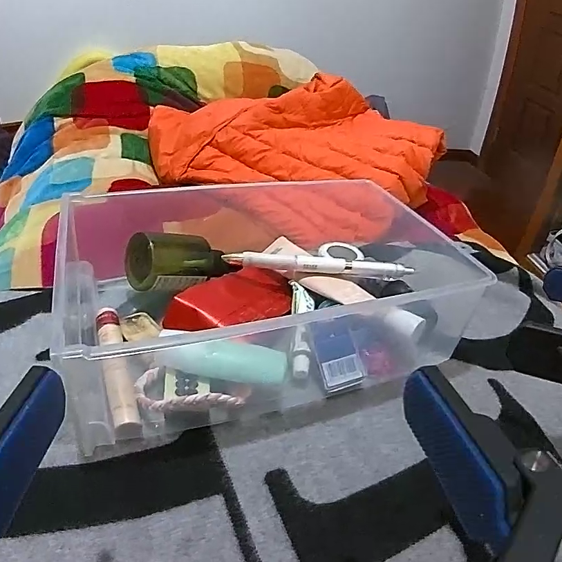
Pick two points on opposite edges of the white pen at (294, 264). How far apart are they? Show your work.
Actual size: about 14.7 cm
Opposite edges: (224, 260), (415, 271)
Size in pixels = sqrt((415 - 224)^2 + (271 - 260)^2) = 191 px
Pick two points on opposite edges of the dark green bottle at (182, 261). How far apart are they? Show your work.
Actual size: about 7.3 cm
Opposite edges: (125, 261), (223, 261)
Size in pixels = 223 - 125 = 98 px
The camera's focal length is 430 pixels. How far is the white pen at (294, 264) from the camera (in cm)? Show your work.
Distance from the camera = focal length * actual size / size in pixels = 430 * 14.7 / 191 = 33.1 cm
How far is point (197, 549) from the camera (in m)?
0.156
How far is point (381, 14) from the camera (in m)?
1.704
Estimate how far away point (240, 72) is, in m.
0.905
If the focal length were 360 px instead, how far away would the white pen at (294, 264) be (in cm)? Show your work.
Distance from the camera = focal length * actual size / size in pixels = 360 * 14.7 / 191 = 27.7 cm
